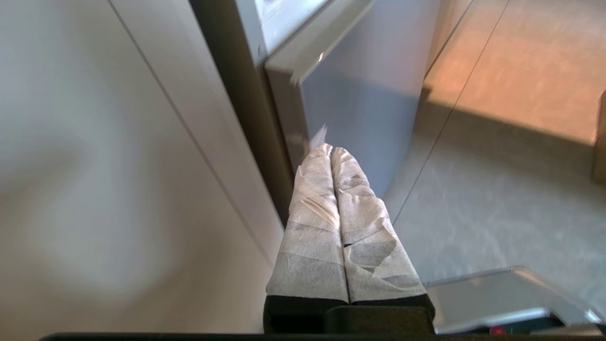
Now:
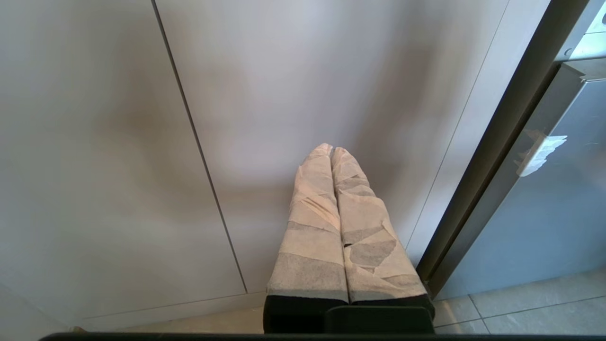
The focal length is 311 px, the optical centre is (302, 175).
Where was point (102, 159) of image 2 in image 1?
out of view
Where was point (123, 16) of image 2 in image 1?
out of view
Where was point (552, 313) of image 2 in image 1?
[496, 222]
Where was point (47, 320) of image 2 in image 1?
out of view
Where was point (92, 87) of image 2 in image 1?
out of view
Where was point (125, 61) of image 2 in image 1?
out of view
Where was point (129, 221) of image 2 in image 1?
out of view
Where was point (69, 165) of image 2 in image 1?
out of view
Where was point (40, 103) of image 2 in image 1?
out of view
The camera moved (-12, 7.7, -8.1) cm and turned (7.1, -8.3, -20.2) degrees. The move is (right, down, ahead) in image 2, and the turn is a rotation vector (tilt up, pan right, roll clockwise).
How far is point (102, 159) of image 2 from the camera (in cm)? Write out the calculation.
Match in image 1: out of view, so can't triangulate
Estimated depth ≈ 46.2 cm
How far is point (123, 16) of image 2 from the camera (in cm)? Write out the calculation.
Match in image 1: out of view, so can't triangulate
Estimated depth ≈ 33.7 cm
